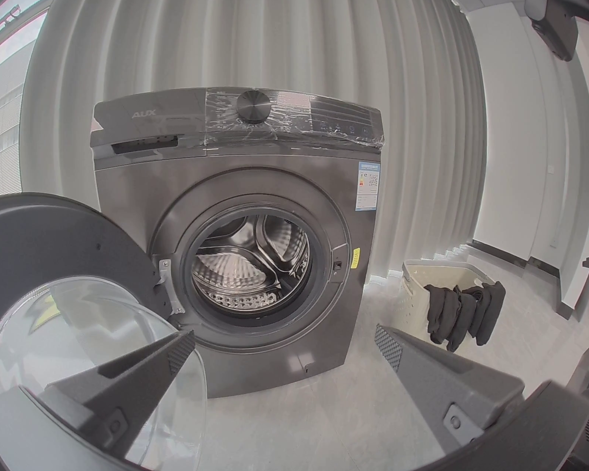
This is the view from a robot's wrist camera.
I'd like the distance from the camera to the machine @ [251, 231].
~0.661 metres.

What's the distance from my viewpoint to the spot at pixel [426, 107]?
~0.942 metres.

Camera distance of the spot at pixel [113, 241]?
~0.185 metres.

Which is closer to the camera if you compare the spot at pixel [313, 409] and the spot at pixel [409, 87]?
The spot at pixel [313, 409].

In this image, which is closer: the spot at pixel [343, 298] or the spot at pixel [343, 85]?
The spot at pixel [343, 298].

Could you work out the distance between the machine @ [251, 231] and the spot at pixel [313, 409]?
~0.640 metres.

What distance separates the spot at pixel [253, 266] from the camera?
~0.692 metres.

